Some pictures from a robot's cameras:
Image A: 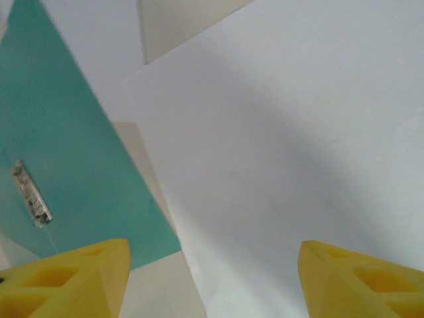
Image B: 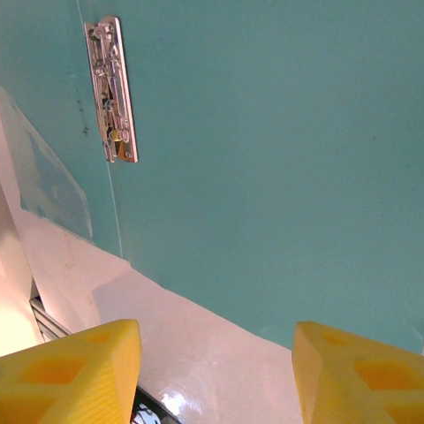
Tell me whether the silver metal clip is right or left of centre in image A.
left
